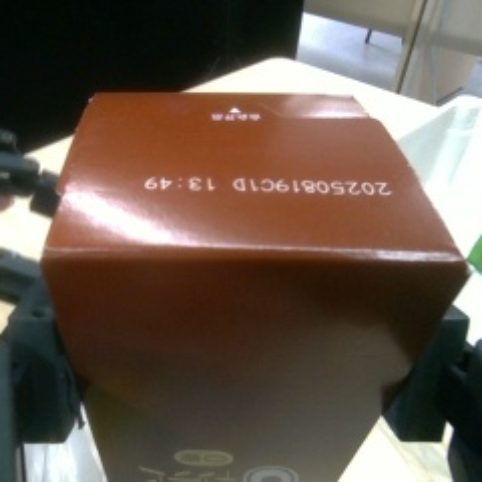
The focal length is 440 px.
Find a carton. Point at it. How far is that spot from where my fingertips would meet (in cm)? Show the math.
Where the fingertips would meet: at (213, 267), depth ≈ 11.2 cm
Carton: at (246, 280), depth ≈ 5.9 cm
Ahead = object depth − fingertip depth = 5.9 − 11.2 = -5.3 cm
Right of the fingertips ≈ 0.0 cm
Down from the fingertips ≈ -0.1 cm
Straight-line distance = √(ahead² + right² + down²) = √((-5.3)² + 0.0² + (-0.1)²) = 5.3 cm
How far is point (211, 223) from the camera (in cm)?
6.0
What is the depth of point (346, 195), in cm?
6.5
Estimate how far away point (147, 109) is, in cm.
8.2
